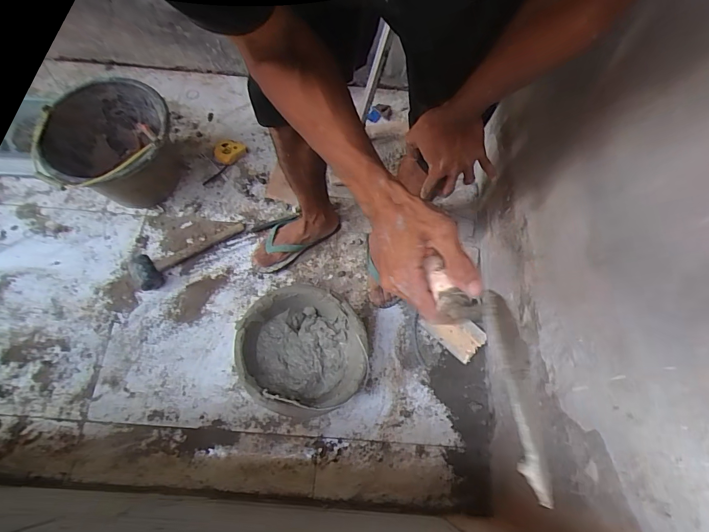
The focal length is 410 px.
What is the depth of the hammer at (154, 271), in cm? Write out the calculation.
Edge pixels: (128, 267), (245, 229)
Actual size parallel to the image plane ≈ 30.9 cm
Size in the image = √((245 - 128)² + (267 - 229)²) = 123 px
Depth = focal length · actual size / size in the image = 410 · 30.9 / 123 = 103.0 cm
